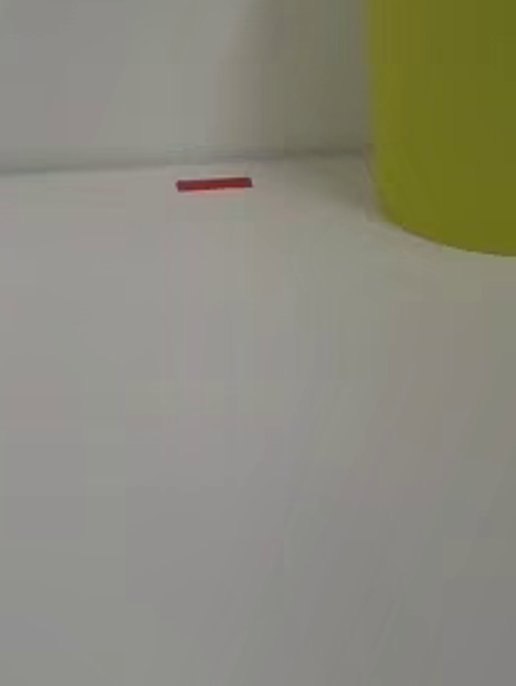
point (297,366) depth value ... 40 centimetres
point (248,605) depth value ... 28 centimetres
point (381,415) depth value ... 37 centimetres
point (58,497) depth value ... 33 centimetres
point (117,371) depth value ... 40 centimetres
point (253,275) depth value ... 48 centimetres
